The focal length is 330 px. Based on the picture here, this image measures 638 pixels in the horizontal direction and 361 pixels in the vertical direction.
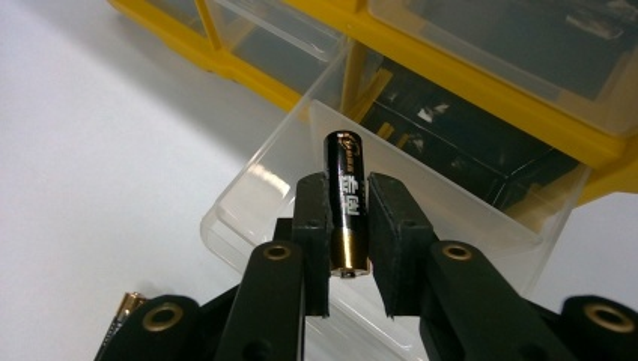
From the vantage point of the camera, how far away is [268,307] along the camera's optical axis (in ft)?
0.184

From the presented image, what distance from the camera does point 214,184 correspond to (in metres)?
0.243

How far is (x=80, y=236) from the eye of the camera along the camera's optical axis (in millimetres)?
229

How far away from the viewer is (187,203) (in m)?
0.238

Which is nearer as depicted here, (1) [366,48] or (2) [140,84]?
(1) [366,48]

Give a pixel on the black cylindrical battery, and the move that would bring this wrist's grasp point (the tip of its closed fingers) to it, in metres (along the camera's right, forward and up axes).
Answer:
(348,202), offset (0.001, -0.007, -0.001)

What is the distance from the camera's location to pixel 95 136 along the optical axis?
0.260 m

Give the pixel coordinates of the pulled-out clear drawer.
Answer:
(247,197)

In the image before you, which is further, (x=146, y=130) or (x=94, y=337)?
(x=146, y=130)

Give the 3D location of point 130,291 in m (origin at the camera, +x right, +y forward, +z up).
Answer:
(-0.125, 0.215, -0.074)

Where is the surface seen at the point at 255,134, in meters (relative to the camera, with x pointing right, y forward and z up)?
(-0.050, 0.259, 0.036)

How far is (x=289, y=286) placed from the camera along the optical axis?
0.200 ft

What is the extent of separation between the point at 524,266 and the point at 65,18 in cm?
41.5

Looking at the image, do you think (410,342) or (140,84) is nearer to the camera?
(410,342)

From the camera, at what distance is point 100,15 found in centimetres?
31.1

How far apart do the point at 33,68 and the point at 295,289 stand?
355 millimetres

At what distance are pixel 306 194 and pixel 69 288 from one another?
0.213 m

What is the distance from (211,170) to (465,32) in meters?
0.191

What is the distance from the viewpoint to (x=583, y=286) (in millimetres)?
216
